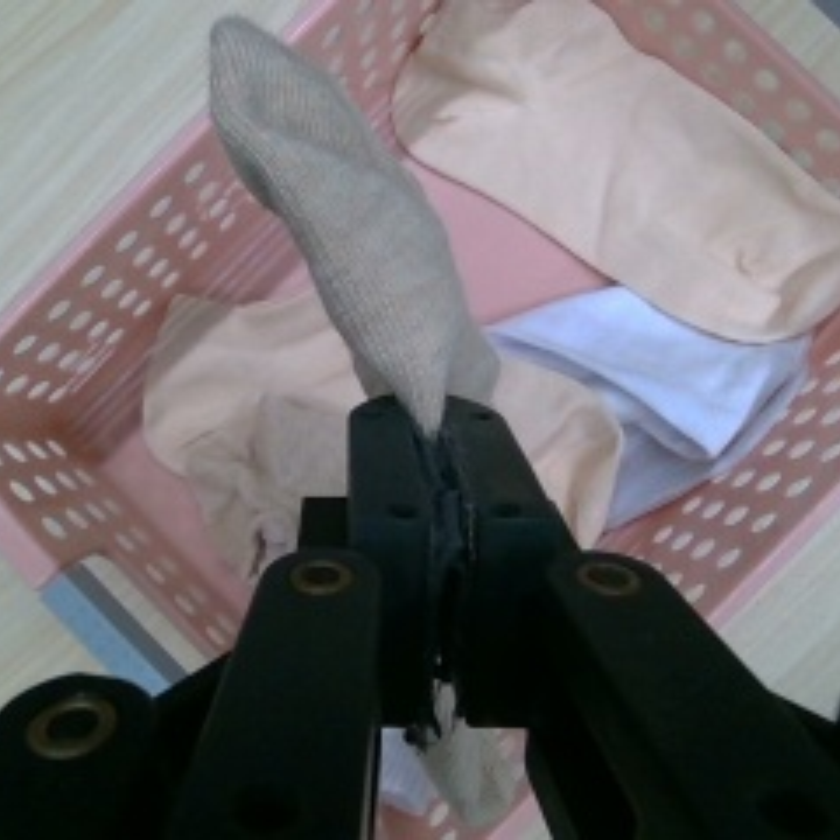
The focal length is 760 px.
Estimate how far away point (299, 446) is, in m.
0.266
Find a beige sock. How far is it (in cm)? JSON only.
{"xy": [551, 117], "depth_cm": 29.8}
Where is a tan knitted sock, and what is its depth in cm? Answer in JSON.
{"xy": [320, 169], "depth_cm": 10.1}
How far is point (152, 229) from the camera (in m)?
0.244
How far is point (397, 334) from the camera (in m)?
0.107
